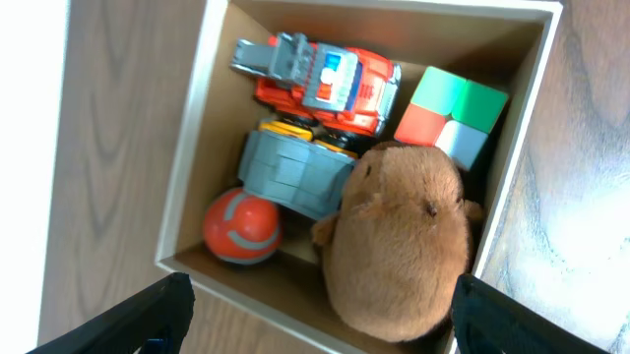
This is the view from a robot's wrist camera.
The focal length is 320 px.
Input: Tell me how far into the scene the red toy truck sits, measured from the camera. (Unit: metres)
Output: around 0.200 m
Input: So how far away from us is the grey block toy in this picture (metres)?
Output: around 0.214 m
Input: closer to camera: the orange ball or the brown plush animal?
Output: the brown plush animal
